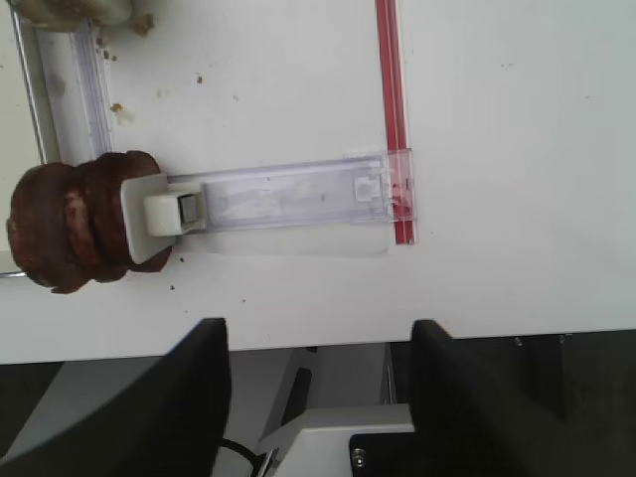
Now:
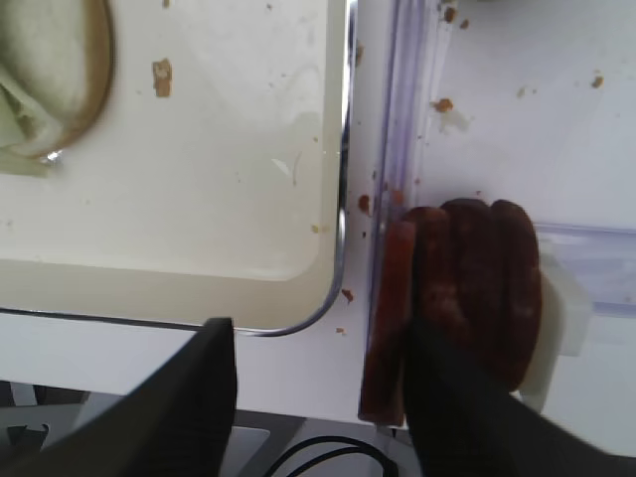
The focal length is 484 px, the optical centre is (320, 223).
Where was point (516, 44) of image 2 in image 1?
[147, 66]
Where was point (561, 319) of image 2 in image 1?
[148, 203]
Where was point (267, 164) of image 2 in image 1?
[20, 163]
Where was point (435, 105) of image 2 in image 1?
[111, 109]
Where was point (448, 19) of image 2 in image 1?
[106, 57]
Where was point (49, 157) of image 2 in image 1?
out of view
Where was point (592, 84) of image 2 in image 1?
[198, 82]
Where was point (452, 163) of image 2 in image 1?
[133, 143]
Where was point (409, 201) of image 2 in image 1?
hidden
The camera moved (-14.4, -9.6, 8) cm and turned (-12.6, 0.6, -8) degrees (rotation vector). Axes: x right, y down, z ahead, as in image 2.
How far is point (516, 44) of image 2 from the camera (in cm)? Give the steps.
In image 1: (147, 66)
Lens distortion: small
Without the rotation = (147, 66) rotated by (12.6, -0.6, 8) degrees = (156, -90)
Shift in x = 156 - 516 = -360 px
Pixels from centre = 156 - 320 = -164 px
Depth = (focal length * move right - pixels from centre * move ahead) / shift = (484 * (-14.4) - (-164) * 8) / (-360) = (-6969.6 - (-1312)) / (-360) = -5657.6 / (-360) = 15.7 cm
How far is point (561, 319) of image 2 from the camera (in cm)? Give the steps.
In image 1: (148, 203)
Lens distortion: small
Without the rotation = (148, 203) rotated by (12.6, -0.6, 8) degrees = (148, 68)
Shift in x = 148 - 561 = -413 px
Pixels from centre = 148 - 320 = -172 px
Depth = (focal length * move right - pixels from centre * move ahead) / shift = (484 * (-14.4) - (-172) * 8) / (-413) = (-6969.6 - (-1376)) / (-413) = -5593.6 / (-413) = 13.5 cm
